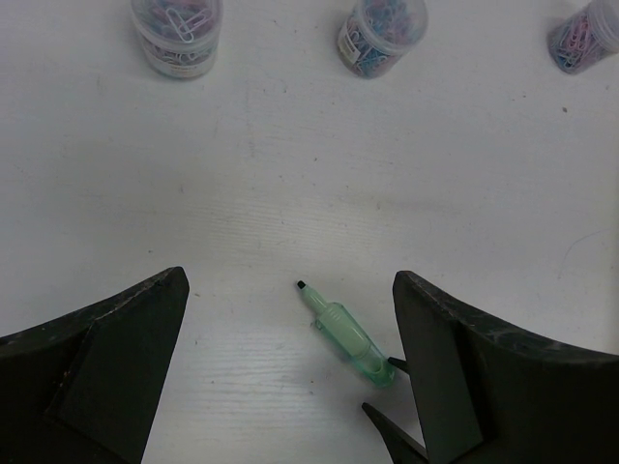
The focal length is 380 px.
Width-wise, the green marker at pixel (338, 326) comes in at 2.4 cm.
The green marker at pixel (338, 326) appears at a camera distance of 30.6 cm.
